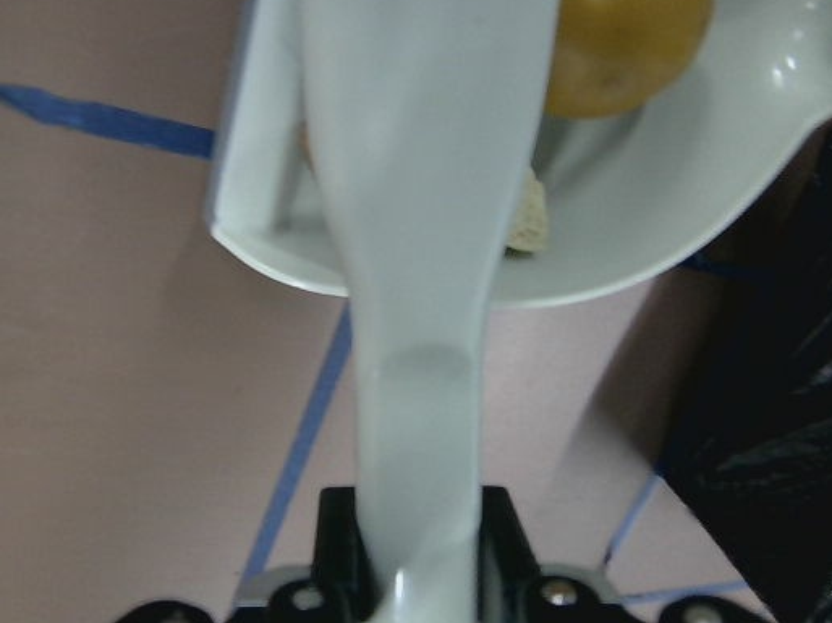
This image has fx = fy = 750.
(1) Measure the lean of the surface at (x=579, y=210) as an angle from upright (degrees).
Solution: 65 deg
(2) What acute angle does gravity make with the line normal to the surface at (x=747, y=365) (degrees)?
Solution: 56 deg
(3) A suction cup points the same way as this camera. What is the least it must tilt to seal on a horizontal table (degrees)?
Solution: 28 deg
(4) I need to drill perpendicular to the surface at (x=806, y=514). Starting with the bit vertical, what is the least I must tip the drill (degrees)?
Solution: 7 deg
